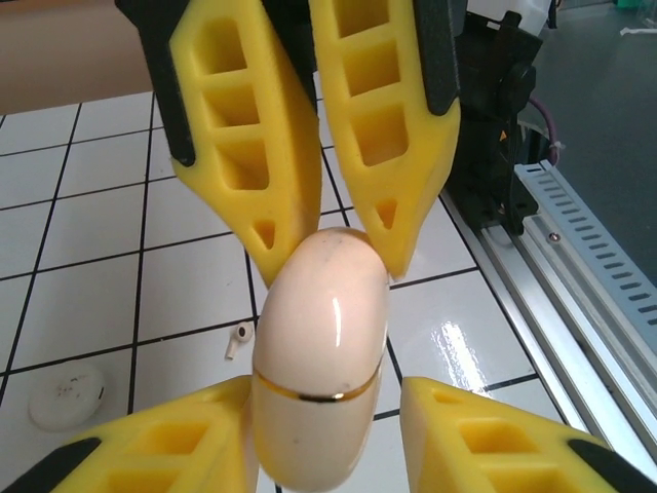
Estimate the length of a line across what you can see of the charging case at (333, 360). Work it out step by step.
Real span ≈ 2.3 cm
Edges: (253, 349), (381, 368)
Span in pixels = √((381 - 253)² + (368 - 349)²) = 129 px
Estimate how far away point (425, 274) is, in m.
0.357
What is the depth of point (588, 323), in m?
0.321
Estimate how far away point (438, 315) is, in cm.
33.2
